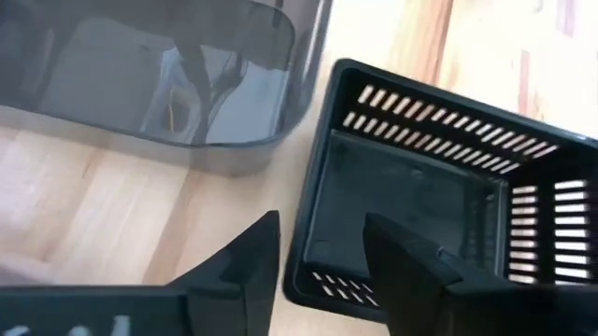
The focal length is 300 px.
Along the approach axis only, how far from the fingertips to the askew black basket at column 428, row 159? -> Roughly 3.9 in
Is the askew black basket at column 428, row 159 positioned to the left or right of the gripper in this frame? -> Right
